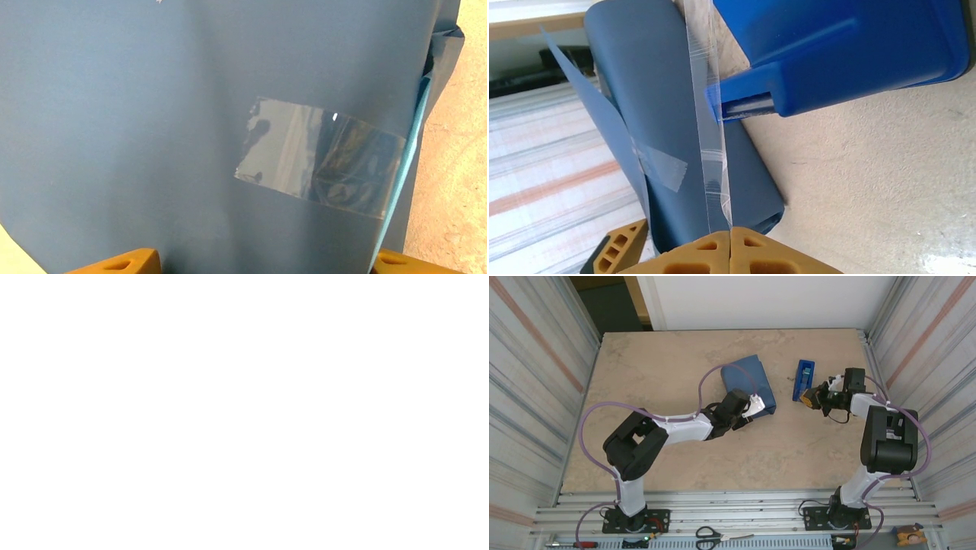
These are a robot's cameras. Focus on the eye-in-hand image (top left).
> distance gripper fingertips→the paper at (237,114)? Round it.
Roughly 0.04m
